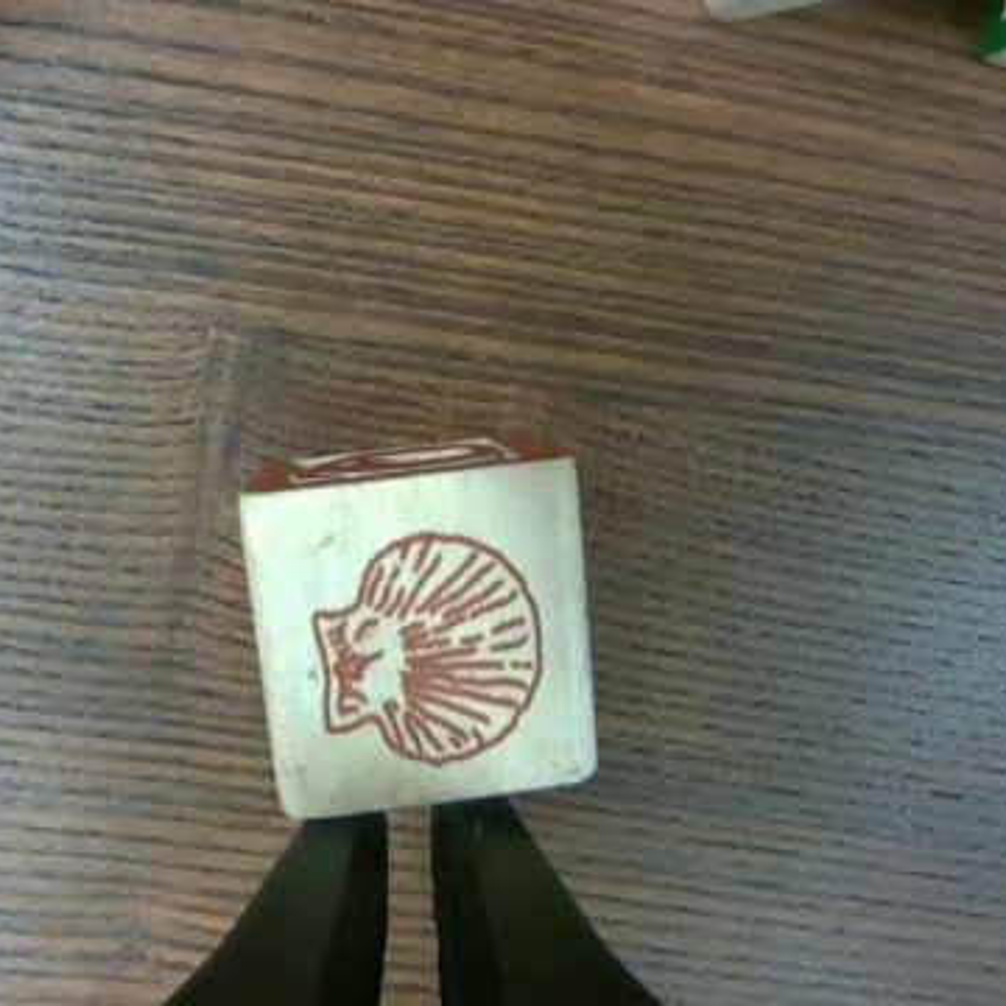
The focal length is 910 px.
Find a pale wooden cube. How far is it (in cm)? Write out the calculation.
Position in the image: (414, 574)
Endpoints: (259, 644), (586, 605)
Apparent size = √((586 - 259)² + (644 - 605)²) = 329 px
Real size ≈ 2.9 cm
Distance from the camera = focal length · real size / apparent size = 910 · 2.9 / 329 = 8.0 cm
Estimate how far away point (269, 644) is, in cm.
7.9
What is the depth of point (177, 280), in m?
0.103
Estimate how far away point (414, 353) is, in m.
0.106
